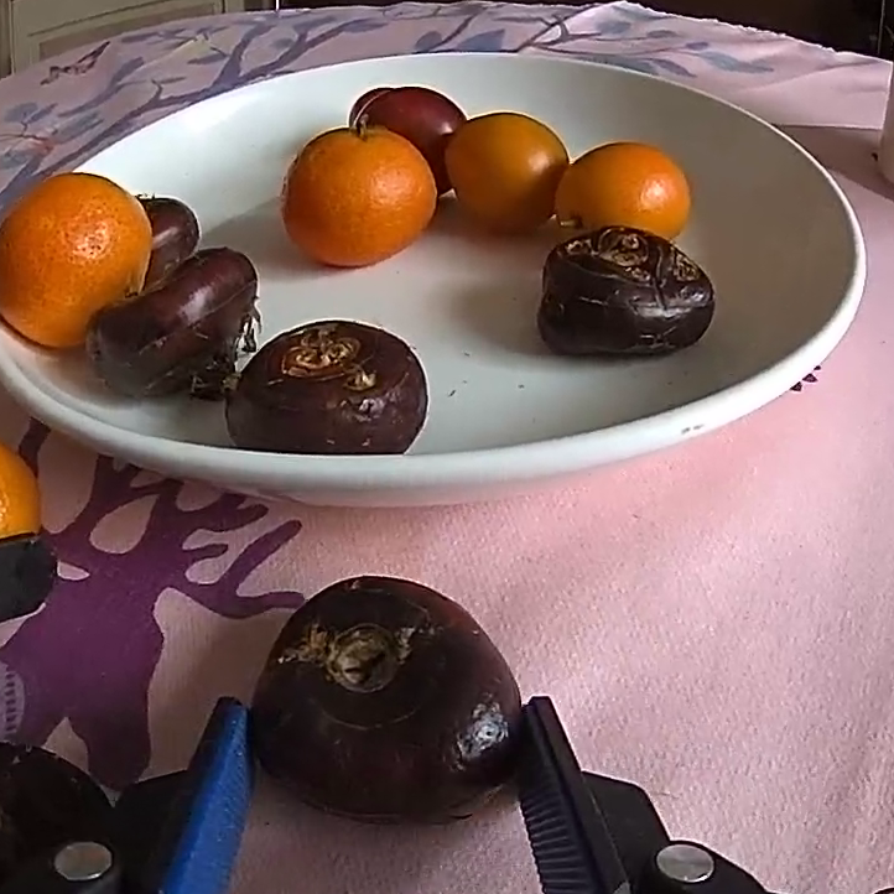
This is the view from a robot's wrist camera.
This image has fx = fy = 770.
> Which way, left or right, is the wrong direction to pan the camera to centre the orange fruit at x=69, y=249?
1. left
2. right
2. right
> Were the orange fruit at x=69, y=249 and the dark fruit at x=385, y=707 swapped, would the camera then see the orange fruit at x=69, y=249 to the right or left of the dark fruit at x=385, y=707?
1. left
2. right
2. right
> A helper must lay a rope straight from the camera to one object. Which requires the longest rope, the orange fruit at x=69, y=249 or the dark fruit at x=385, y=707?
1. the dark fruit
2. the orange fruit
2. the orange fruit
